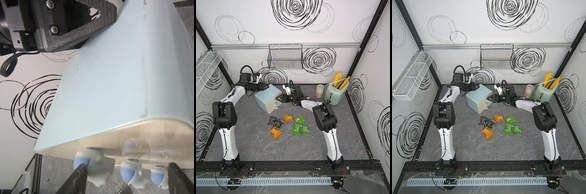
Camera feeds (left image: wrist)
<question>Guess how far the point at x=125, y=49 is from the lens. Give it in inches. Tell me briefly.</question>
<answer>3.3 inches.</answer>
<question>From the point at x=122, y=86, how far is the point at x=112, y=33? Give it in inches. Tell me briefly.</question>
<answer>The distance is about 2.6 inches.</answer>
<question>Which is closest to the camera between the point at x=112, y=33 and the point at x=168, y=51? Tell me briefly.</question>
<answer>The point at x=168, y=51 is closer.</answer>
<question>In terms of depth, which comes first from the camera: the point at x=35, y=110 or the point at x=148, y=58? Tell me briefly.</question>
<answer>Should be the point at x=148, y=58.</answer>
<question>The point at x=147, y=49 — depth? Give it in inches. Tell me briefly.</question>
<answer>Looks like 2.6 inches.</answer>
<question>What's the distance from my viewpoint to the point at x=122, y=86? Give it in inches. Tell me briefly.</question>
<answer>It's 2.8 inches away.</answer>
